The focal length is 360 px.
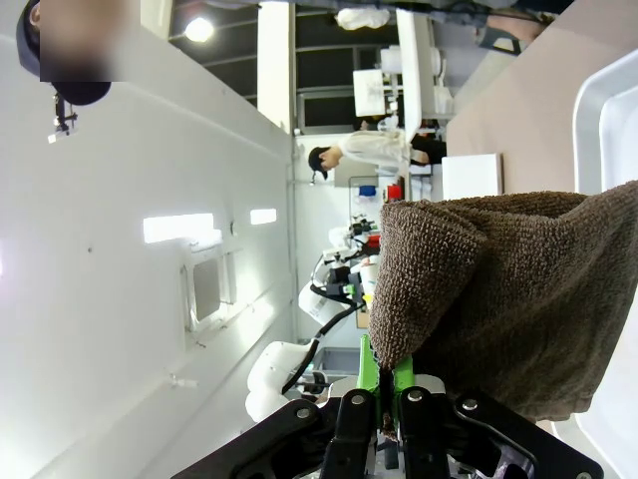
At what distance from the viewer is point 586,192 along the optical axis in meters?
0.273

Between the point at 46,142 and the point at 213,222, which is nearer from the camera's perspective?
the point at 46,142

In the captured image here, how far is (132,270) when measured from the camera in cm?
207.5

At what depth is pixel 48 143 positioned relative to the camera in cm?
138.3

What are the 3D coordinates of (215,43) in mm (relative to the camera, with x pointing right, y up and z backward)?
(-1598, 3376, -5155)

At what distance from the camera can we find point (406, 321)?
0.108 m

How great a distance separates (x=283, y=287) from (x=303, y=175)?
182.4 cm

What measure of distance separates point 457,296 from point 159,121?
8.782 feet

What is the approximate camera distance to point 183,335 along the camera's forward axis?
2.611 meters

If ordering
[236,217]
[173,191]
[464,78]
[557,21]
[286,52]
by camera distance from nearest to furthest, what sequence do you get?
[557,21] → [173,191] → [464,78] → [236,217] → [286,52]

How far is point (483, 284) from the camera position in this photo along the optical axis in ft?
0.367

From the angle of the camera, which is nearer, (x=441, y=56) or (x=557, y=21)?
(x=557, y=21)

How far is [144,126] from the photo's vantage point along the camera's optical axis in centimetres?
216.8

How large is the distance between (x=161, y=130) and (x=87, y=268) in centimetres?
120.9

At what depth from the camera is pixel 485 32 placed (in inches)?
59.95

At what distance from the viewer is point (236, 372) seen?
3.502 meters

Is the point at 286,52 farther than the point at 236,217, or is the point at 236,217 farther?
the point at 286,52

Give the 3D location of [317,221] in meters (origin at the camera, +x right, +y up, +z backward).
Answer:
(0.062, 0.460, -5.751)

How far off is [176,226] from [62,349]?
1358 mm

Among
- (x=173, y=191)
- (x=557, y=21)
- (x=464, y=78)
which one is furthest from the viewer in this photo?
(x=464, y=78)

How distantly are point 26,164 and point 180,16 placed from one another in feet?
16.340

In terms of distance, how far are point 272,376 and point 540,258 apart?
3.017 feet

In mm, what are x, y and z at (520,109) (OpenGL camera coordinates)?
(304, 206, -446)
